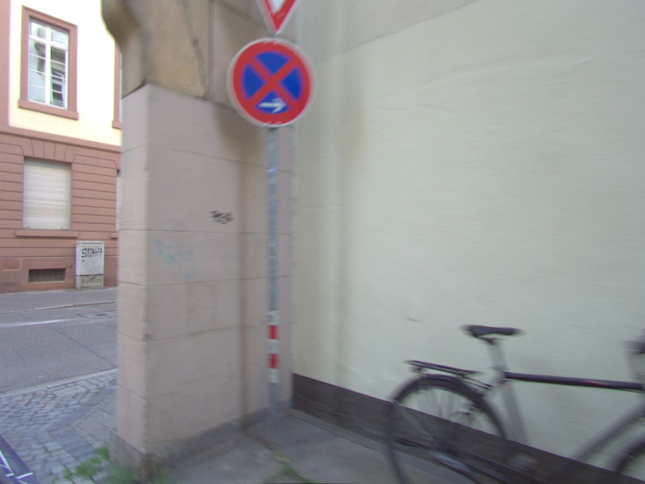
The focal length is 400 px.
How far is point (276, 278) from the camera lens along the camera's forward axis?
3331mm

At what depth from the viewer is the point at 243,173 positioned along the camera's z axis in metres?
3.05

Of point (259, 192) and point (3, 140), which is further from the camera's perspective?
point (3, 140)

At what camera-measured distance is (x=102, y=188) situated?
1356 centimetres

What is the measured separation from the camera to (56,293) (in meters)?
12.1

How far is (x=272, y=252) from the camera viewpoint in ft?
10.8

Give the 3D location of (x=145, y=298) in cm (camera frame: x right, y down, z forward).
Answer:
(-547, 170, 1222)

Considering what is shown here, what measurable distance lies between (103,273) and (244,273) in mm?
12548

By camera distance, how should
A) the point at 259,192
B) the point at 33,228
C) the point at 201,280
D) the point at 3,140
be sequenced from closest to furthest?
the point at 259,192
the point at 3,140
the point at 33,228
the point at 201,280

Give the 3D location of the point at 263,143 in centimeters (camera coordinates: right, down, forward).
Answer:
(-48, -76, 320)

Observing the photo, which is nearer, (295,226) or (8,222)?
(295,226)

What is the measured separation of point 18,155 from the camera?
38.5 ft

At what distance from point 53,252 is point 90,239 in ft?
3.87

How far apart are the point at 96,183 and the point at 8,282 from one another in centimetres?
393

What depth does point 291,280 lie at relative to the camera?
3.44m

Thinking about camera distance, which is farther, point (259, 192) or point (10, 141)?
point (10, 141)

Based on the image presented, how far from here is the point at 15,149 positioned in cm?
1162

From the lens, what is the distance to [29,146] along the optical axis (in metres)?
11.9

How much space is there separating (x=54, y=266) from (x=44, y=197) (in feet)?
7.04

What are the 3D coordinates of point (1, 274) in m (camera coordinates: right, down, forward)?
(-9.36, 0.90, 11.41)

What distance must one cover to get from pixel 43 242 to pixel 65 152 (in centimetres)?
287

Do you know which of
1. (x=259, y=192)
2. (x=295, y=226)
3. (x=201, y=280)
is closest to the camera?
(x=259, y=192)

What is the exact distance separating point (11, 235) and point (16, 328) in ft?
17.6
